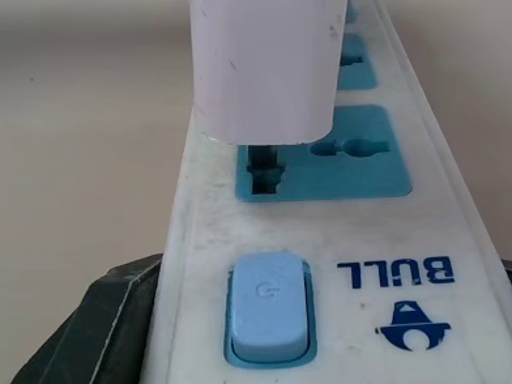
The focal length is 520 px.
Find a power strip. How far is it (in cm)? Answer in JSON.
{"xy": [329, 303], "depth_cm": 7.5}
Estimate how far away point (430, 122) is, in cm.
11.1
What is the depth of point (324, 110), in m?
0.079
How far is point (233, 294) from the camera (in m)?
0.073
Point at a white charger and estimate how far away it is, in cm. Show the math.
Pixel: (265, 20)
Edges: (191, 27), (342, 27)
Size in pixels = 342 - 191 = 151 px
Physical size ≈ 2.1 cm
Distance from the camera = focal length · physical size / size in pixels = 520 · 2.1 / 151 = 7.2 cm
